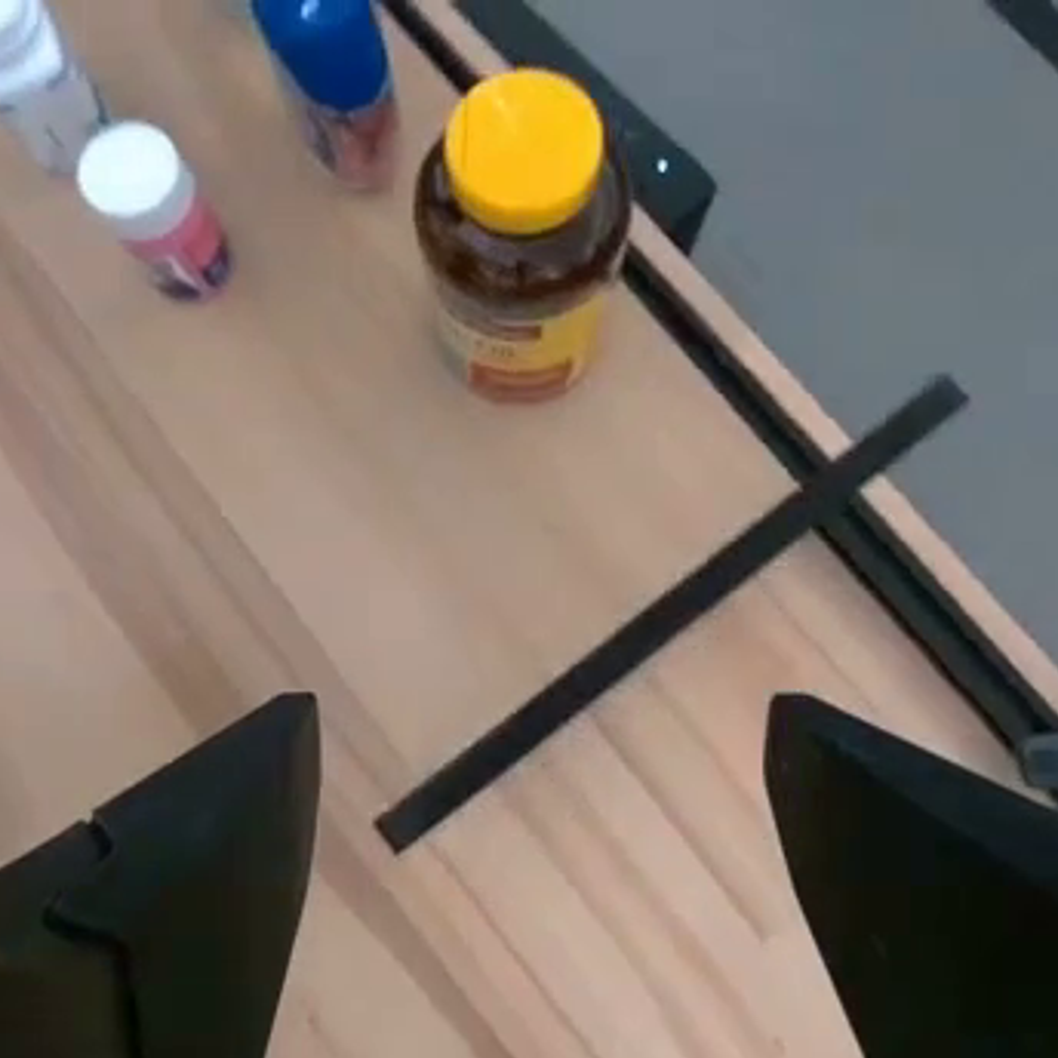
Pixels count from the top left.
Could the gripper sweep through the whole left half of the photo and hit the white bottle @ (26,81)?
yes

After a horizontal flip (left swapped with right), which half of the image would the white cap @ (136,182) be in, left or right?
right

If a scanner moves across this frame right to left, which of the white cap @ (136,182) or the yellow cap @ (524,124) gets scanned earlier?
the yellow cap

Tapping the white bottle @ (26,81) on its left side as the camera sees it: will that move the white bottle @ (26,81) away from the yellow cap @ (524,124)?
no

